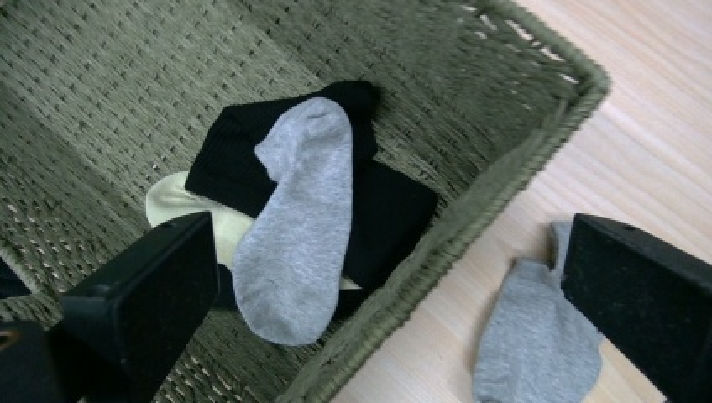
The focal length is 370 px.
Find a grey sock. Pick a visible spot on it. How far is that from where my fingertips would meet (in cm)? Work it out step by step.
Where the fingertips would meet: pixel (384, 222), depth ≈ 11.2 cm
Grey sock: pixel (287, 262), depth ≈ 22.7 cm
Ahead = object depth − fingertip depth = 22.7 − 11.2 = 11.5 cm
Right of the fingertips ≈ -5.1 cm
Down from the fingertips ≈ 3.2 cm
Straight-line distance = √(ahead² + right² + down²) = √(11.5² + (-5.1)² + 3.2²) = 13.0 cm
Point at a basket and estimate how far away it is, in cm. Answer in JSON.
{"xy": [125, 71], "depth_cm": 28.2}
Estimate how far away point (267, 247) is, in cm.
22.2
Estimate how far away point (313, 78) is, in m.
0.265
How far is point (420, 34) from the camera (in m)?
0.199
